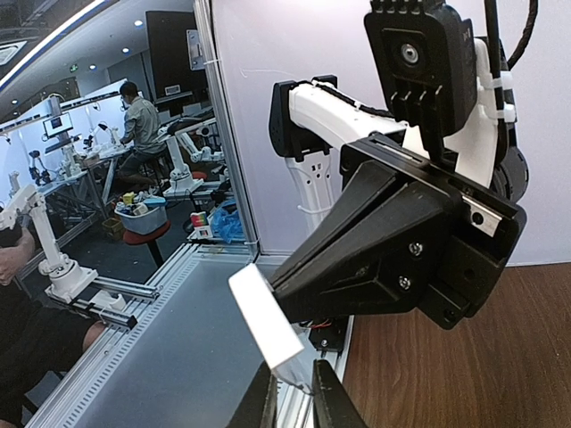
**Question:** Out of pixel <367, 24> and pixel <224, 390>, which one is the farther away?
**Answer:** Pixel <224, 390>.

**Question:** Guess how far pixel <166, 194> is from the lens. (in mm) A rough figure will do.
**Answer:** ~1338 mm.

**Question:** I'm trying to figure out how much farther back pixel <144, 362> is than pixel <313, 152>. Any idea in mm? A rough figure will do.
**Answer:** ~83 mm.

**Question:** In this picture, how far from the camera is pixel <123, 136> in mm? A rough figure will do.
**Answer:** ~3037 mm.

